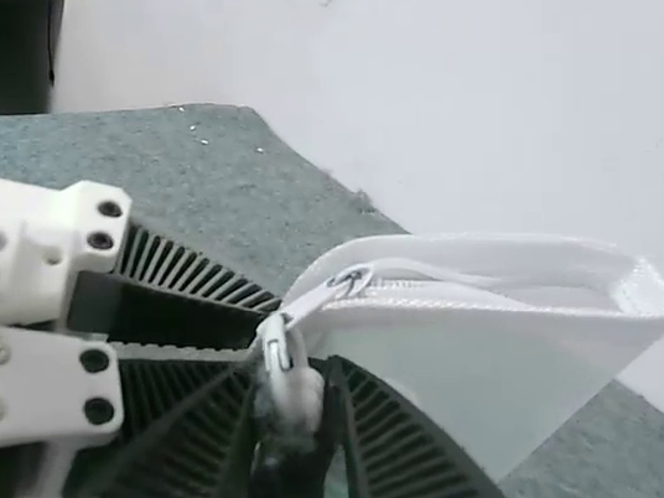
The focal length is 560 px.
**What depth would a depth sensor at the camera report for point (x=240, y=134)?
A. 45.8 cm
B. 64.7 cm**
B

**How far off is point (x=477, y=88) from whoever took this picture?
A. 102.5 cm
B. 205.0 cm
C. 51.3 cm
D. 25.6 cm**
C

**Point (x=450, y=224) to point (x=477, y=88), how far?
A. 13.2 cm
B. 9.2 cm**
A

